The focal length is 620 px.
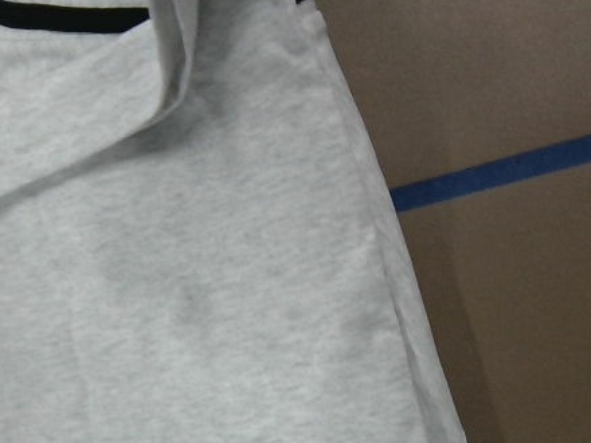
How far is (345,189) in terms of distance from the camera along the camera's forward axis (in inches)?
9.37

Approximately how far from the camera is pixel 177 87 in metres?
0.258

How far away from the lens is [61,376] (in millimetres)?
272

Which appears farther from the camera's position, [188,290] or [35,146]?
[35,146]

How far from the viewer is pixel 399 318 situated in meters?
0.232

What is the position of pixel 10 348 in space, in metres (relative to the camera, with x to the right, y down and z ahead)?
(-0.125, 0.056, 0.281)

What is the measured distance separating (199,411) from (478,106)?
0.534 ft

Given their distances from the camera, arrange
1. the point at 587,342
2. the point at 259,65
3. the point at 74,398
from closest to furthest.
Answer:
the point at 587,342, the point at 259,65, the point at 74,398

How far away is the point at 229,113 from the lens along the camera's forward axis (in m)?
0.253

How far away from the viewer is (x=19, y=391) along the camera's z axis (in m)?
0.279

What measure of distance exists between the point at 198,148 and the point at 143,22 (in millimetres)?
61

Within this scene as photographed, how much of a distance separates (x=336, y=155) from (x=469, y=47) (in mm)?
65

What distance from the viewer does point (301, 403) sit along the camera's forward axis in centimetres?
24.0

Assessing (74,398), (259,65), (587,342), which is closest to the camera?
(587,342)

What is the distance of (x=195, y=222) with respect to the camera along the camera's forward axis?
25.7 cm

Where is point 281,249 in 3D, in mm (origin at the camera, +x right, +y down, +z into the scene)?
(-5, 11, 245)

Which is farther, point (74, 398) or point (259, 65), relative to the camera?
point (74, 398)

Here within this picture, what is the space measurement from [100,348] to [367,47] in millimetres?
166

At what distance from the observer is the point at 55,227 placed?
0.278 m

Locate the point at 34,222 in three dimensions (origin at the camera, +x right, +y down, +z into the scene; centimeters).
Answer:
(-11.5, 0.0, 28.1)

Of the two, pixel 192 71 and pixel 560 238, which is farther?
pixel 192 71

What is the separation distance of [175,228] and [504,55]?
0.481ft

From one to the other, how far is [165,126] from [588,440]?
203mm
